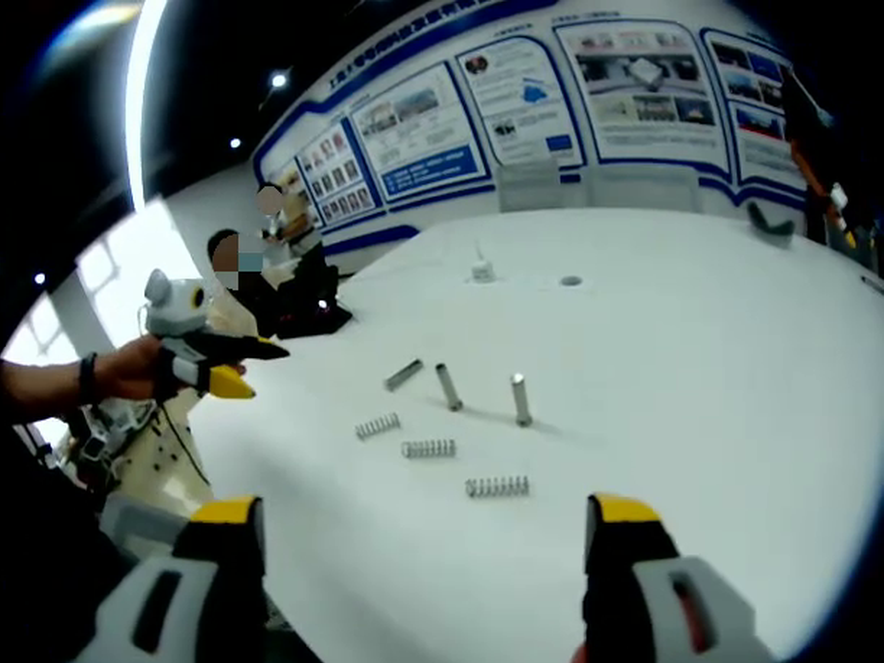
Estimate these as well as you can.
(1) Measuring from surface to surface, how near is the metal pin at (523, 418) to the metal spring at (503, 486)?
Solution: 60 millimeters
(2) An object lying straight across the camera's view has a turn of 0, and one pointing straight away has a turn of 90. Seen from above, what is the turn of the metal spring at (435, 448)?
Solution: 6°
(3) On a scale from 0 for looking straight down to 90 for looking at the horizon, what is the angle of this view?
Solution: 61°
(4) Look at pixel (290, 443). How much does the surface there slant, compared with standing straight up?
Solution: 90°
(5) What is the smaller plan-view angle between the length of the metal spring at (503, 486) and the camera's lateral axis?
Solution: 8°
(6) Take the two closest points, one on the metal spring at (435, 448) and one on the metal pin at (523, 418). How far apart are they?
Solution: 62 millimeters
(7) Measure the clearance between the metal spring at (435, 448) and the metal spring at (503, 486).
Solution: 44 millimeters
